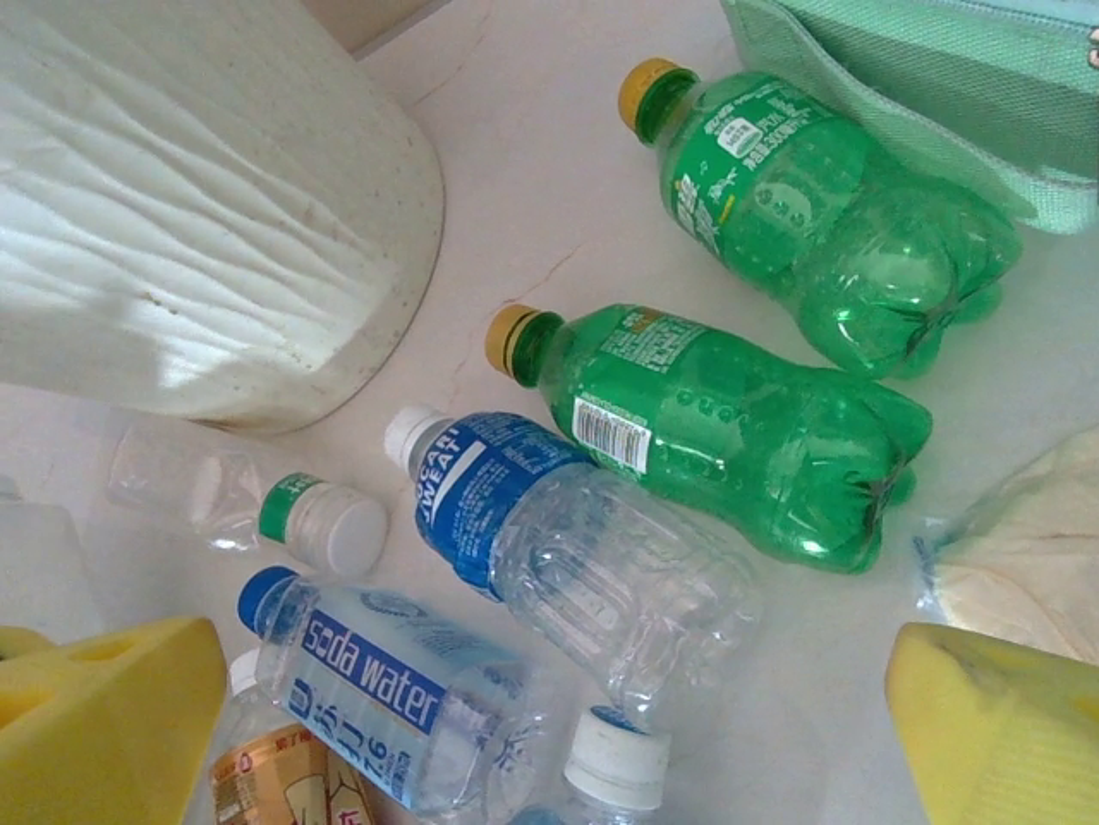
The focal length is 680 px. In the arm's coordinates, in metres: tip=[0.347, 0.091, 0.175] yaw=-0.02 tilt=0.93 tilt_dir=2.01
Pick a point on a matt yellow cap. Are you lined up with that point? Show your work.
Matt yellow cap: pixel (646, 73)
Spot straight below the gripper: (797, 650)
Error right in the picture: about -0.024 m
Error up in the picture: about 0.215 m
Picture right, in the arm's axes = (cos(yaw), sin(yaw)) = (cos(-0.02), sin(-0.02)) = (1.000, -0.020)
Picture up, in the arm's axes = (-sin(yaw), cos(yaw)) = (0.020, 1.000)
Move = error right * picture right + error up * picture up = -0.024 * (1.000, -0.020) + 0.215 * (0.020, 1.000) = (-0.020, 0.215) m
Target = tip + move = (0.347, 0.091) + (-0.020, 0.215) = (0.327, 0.306) m
Length of the move = sqrt((-0.020)^2 + 0.215^2) = 0.216 m
Lined up (within 0.02 m)? 0.216 >= 0.02, so no
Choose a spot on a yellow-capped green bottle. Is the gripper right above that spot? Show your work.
Yellow-capped green bottle: pixel (795, 454)
Spot straight below the gripper: (797, 650)
Error right in the picture: about 0.017 m
Error up in the picture: about 0.051 m
Picture right, in the arm's axes = (cos(yaw), sin(yaw)) = (cos(-0.02), sin(-0.02)) = (1.000, -0.020)
Picture up, in the arm's axes = (-sin(yaw), cos(yaw)) = (0.020, 1.000)
Move = error right * picture right + error up * picture up = 0.017 * (1.000, -0.020) + 0.051 * (0.020, 1.000) = (0.018, 0.051) m
Target = tip + move = (0.347, 0.091) + (0.018, 0.051) = (0.365, 0.142) m
Length of the move = sqrt(0.018^2 + 0.051^2) = 0.054 m
Lined up (within 0.02 m)? 0.054 >= 0.02, so no
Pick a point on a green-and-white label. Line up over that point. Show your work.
Green-and-white label: pixel (277, 507)
Spot straight below the gripper: (797, 650)
Error right in the picture: about -0.221 m
Error up in the picture: about 0.061 m
Picture right, in the arm's axes = (cos(yaw), sin(yaw)) = (cos(-0.02), sin(-0.02)) = (1.000, -0.020)
Picture up, in the arm's axes = (-sin(yaw), cos(yaw)) = (0.020, 1.000)
Move = error right * picture right + error up * picture up = -0.221 * (1.000, -0.020) + 0.061 * (0.020, 1.000) = (-0.220, 0.065) m
Target = tip + move = (0.347, 0.091) + (-0.220, 0.065) = (0.127, 0.156) m
Length of the move = sqrt((-0.220)^2 + 0.065^2) = 0.229 m
Lined up already (within 0.02 m)? 0.229 >= 0.02, so no
